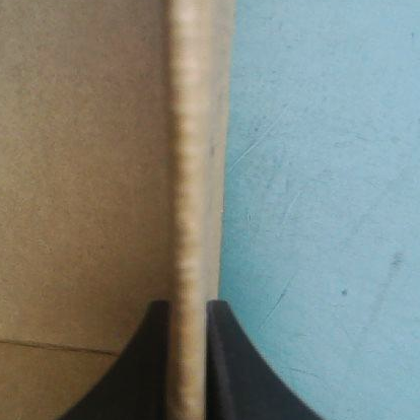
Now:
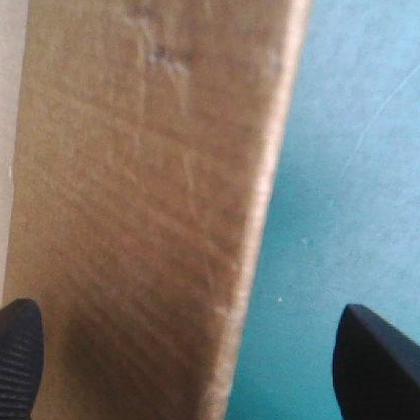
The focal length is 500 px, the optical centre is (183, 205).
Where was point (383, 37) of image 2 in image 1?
[218, 145]
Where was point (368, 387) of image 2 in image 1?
on the gripper
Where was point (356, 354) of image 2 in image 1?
on the gripper
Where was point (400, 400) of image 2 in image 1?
on the gripper
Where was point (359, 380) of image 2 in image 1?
on the gripper
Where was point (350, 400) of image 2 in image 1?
on the gripper
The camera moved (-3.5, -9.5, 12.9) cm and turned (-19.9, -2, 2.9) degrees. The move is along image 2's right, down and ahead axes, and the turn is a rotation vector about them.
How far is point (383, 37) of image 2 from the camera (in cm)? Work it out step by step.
Match in image 1: (218, 145)
Lens distortion: small
With the camera's turn undone = (218, 145) rotated by (19.9, 2, -2.9) degrees = (232, -50)
Disparity in x = 232 − 383 = -151 px
Pixels from centre = 232 − 183 = 49 px
Depth = (focal length × move right − pixels from centre × move ahead) ÷ disparity = (500 × (-3.5) − 49 × 12.9) ÷ (-151) = (-1750 − 632.1) ÷ (-151) = -2382.1 ÷ (-151) = 15.8 cm
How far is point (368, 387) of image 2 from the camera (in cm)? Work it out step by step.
Match in image 1: it moves with the camera, so can't triangulate
Depth ≈ 10.2 cm
